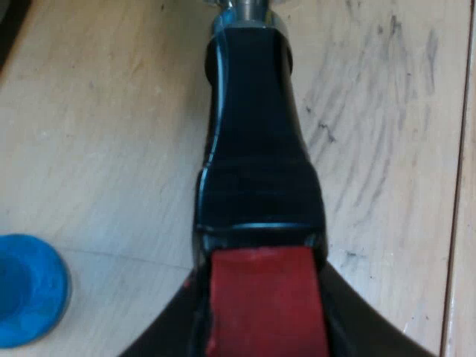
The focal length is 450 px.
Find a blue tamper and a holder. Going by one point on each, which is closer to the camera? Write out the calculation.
Blue tamper: pixel (26, 290), depth ≈ 19.2 cm
Holder: pixel (253, 149), depth ≈ 10.6 cm
Depths: 10.6 < 19.2
Closer to the camera: holder
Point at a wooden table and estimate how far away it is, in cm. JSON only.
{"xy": [111, 134], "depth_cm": 23.7}
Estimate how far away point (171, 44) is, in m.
0.26
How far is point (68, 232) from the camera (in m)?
0.22
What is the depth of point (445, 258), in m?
0.21
